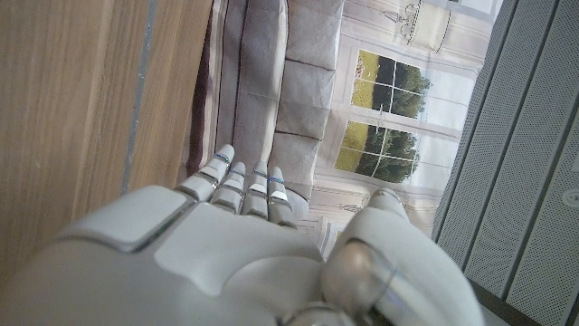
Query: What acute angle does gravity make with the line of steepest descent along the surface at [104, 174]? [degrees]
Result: 90°
